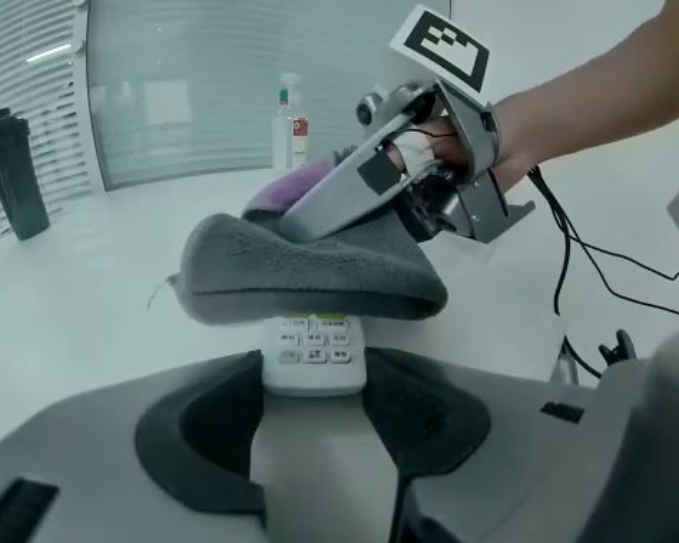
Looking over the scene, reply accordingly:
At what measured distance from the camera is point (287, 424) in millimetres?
84

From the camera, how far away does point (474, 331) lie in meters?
0.140

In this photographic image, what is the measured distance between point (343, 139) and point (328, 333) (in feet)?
2.085

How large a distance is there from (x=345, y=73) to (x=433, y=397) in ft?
2.307

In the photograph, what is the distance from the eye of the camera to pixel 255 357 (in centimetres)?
8.5

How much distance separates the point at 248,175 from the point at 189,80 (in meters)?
0.256

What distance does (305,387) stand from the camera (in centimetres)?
8.1

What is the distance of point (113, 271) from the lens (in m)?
0.130

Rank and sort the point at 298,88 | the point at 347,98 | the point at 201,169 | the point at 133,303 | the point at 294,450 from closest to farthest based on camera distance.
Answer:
the point at 294,450 < the point at 133,303 < the point at 298,88 < the point at 201,169 < the point at 347,98

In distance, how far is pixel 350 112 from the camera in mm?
536

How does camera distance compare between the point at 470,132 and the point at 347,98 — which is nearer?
the point at 470,132

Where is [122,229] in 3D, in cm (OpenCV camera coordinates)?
(-26.3, -4.6, 18.3)

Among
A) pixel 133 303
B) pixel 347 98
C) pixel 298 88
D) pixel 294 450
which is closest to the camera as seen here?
pixel 294 450

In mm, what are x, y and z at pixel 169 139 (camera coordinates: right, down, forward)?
(-367, -288, 335)

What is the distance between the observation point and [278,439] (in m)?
0.079

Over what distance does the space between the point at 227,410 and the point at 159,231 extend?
23.0cm

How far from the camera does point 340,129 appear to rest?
0.553m

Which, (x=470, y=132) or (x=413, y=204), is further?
(x=413, y=204)

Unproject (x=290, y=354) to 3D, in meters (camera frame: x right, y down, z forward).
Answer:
(-0.021, 0.037, 0.090)

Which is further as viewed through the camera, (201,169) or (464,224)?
(201,169)

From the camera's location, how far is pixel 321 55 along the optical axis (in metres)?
0.397

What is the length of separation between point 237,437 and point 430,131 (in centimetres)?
17.2

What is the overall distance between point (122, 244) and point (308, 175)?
21.8 cm
